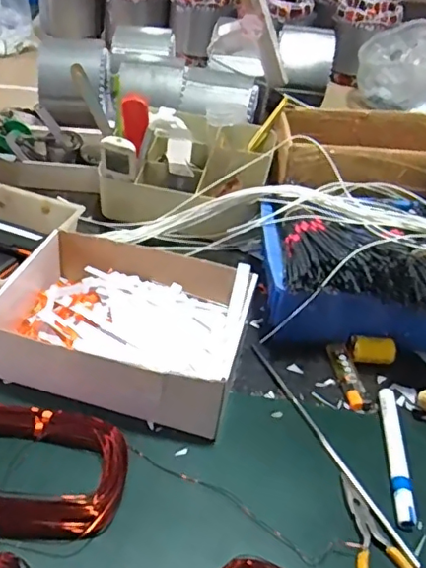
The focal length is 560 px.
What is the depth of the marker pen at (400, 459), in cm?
51.7
